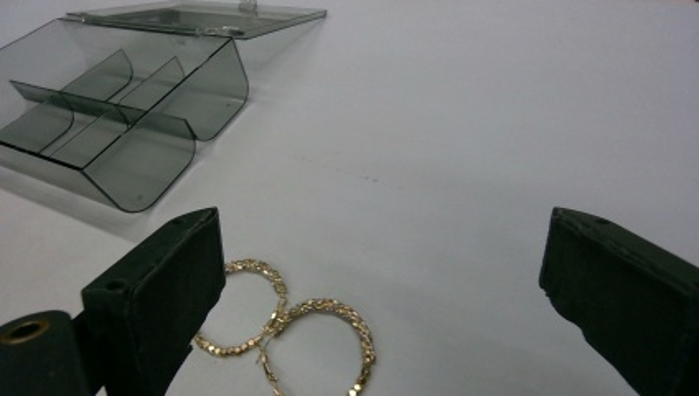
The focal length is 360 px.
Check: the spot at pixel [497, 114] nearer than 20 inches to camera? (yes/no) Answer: yes
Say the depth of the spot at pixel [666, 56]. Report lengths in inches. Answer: 9.2 inches
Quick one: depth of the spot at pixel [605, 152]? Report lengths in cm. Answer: 18.9 centimeters
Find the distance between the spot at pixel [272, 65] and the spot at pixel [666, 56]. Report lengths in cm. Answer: 27.6 centimeters
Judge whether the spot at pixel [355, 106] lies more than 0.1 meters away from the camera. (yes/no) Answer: yes
